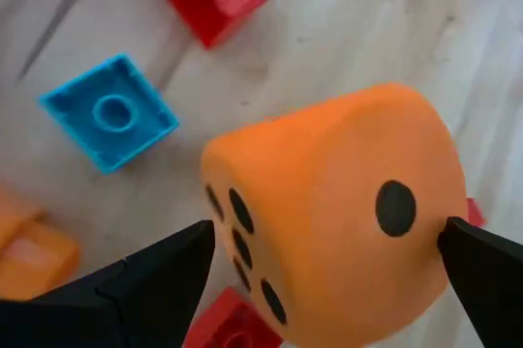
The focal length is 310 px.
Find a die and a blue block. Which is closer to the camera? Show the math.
Die: at (335, 182), depth ≈ 8.5 cm
Blue block: at (107, 106), depth ≈ 11.2 cm
Depths: 8.5 < 11.2
Closer: die
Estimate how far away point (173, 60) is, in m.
0.14
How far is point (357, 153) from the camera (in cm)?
8.9
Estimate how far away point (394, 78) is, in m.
0.20
